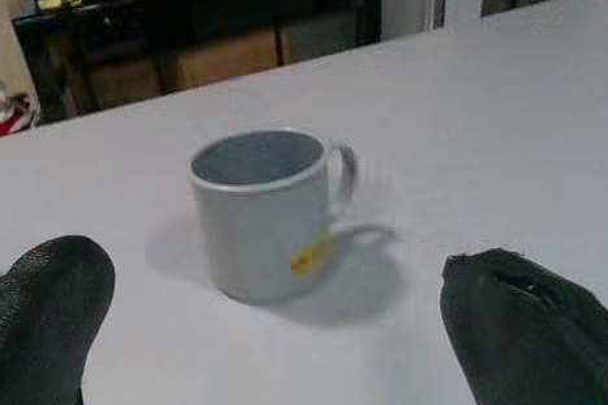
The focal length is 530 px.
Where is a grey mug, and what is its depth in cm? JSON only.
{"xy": [260, 210], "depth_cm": 26.0}
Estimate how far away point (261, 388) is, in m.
0.250
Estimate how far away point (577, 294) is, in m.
0.073
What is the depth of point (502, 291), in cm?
8.0
